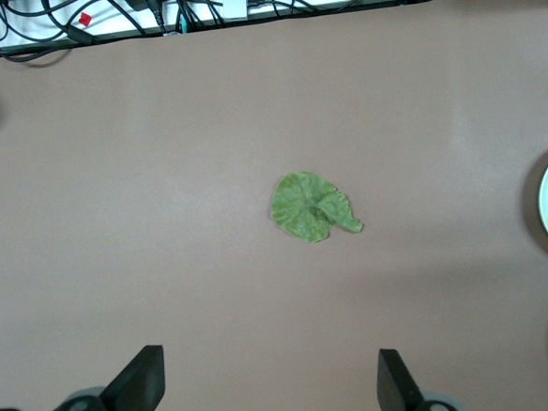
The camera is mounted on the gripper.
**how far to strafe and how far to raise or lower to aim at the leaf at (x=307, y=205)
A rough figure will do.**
Correction is 3 cm right and 6 cm up.

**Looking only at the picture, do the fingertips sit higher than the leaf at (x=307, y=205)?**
No.

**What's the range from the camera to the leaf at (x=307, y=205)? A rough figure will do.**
Approximately 57 cm.

